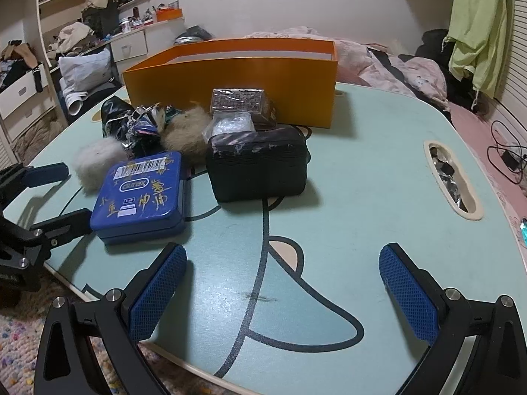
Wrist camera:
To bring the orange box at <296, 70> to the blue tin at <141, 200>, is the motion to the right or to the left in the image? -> Left.
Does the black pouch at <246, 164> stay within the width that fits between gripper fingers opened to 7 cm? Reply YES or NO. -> YES.
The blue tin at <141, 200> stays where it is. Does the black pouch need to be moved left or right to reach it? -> Left.
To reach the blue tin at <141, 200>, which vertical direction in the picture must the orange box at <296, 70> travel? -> Down.
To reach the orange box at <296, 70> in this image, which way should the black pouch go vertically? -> Up.
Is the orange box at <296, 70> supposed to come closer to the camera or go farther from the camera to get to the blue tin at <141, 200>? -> Closer.
